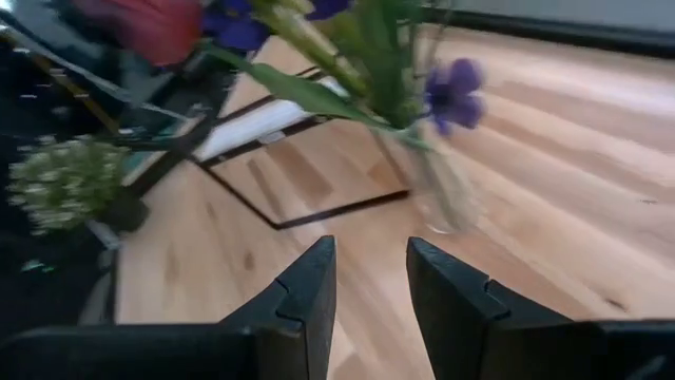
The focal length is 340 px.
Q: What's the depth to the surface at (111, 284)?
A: 64.4 centimetres.
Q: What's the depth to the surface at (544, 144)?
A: 34.4 centimetres.
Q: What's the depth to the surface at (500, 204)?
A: 33.1 centimetres.
